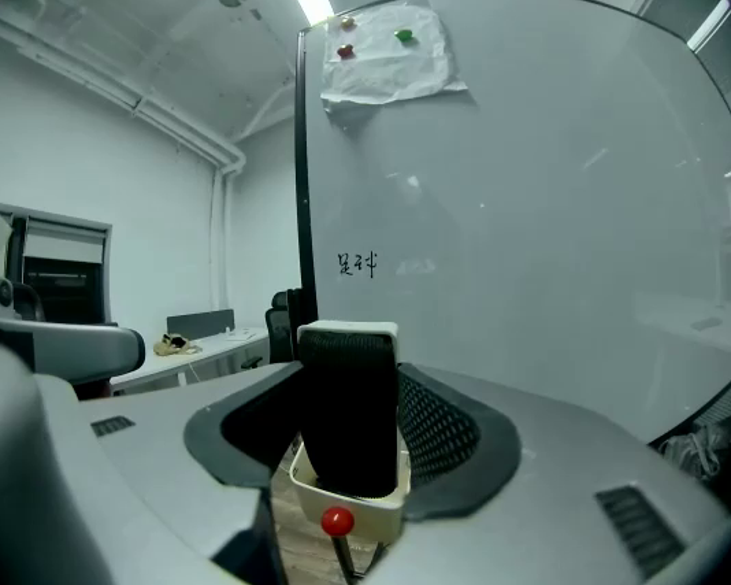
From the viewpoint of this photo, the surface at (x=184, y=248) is 167.9 cm away.
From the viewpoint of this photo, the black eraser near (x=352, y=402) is 10.0 cm away.
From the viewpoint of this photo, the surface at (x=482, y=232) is 19.7 cm away.
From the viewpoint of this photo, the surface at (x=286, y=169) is 207.9 cm away.
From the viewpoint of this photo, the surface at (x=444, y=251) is 21.0 cm away.
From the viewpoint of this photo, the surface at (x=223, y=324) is 203.2 cm away.
